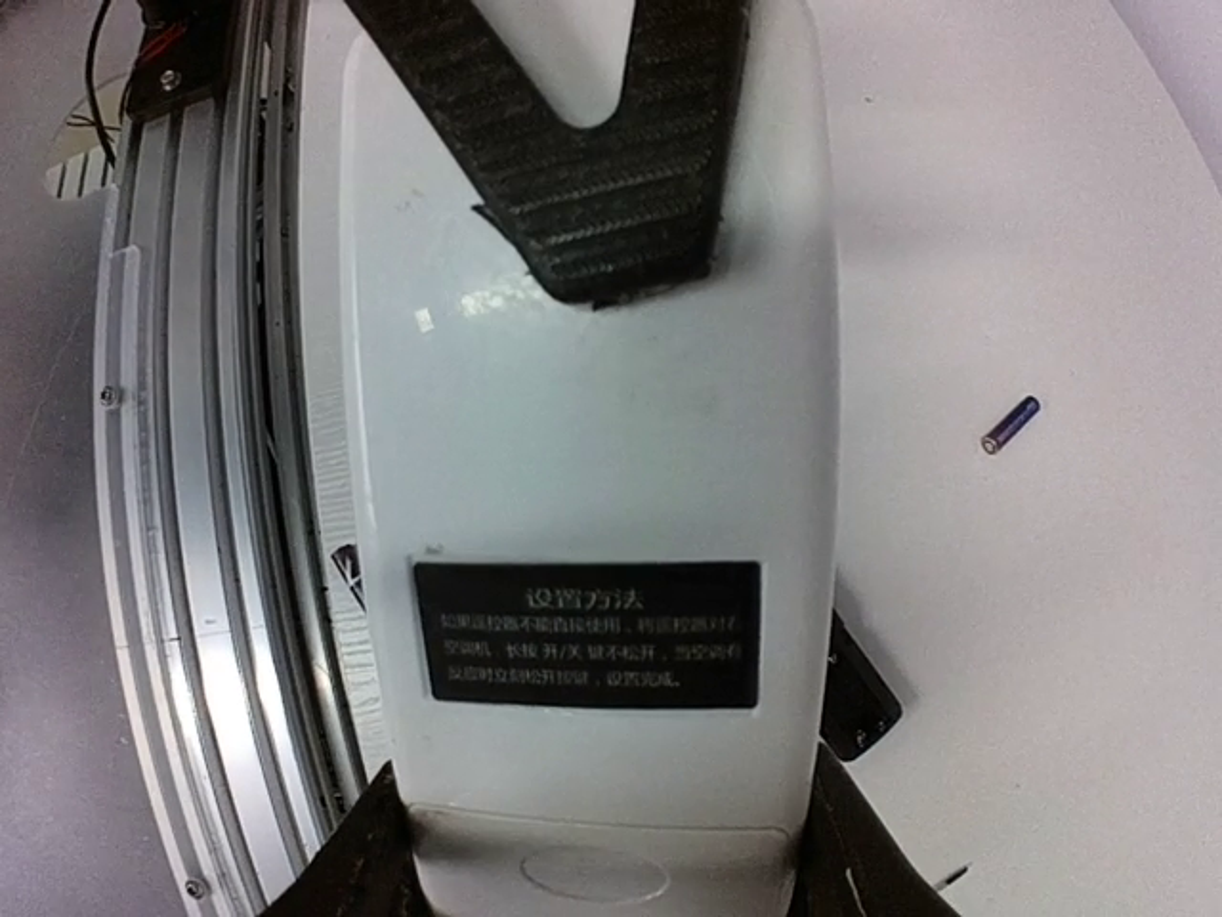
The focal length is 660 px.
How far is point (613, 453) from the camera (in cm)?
6.2
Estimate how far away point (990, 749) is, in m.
0.269
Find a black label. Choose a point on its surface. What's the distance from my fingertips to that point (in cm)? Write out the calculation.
Where the fingertips would meet: pixel (593, 794), depth ≈ 9.3 cm
Black label: pixel (554, 635), depth ≈ 6.5 cm
Ahead = object depth - fingertip depth = 6.5 - 9.3 = -2.8 cm
Right of the fingertips ≈ -0.4 cm
Down from the fingertips ≈ -3.4 cm
Straight-line distance = √(ahead² + right² + down²) = √((-2.8)² + (-0.4)² + (-3.4)²) = 4.4 cm
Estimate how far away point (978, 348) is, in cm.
30.6
